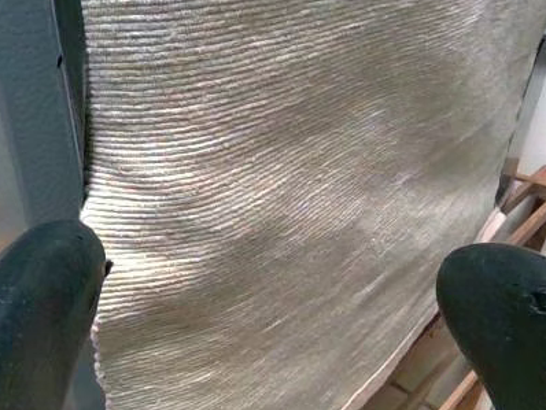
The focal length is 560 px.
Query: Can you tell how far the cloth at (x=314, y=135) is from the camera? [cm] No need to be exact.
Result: Maybe 18 centimetres.
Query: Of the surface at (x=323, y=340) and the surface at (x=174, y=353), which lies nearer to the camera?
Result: Going with the surface at (x=174, y=353).
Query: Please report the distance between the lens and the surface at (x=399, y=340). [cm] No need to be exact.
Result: The camera is 34 centimetres from the surface at (x=399, y=340).
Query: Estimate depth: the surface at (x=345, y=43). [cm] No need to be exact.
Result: It's about 16 centimetres away.
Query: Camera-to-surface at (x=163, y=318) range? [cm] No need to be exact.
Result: Roughly 16 centimetres.
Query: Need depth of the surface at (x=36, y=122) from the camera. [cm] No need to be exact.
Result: Its depth is about 15 centimetres.
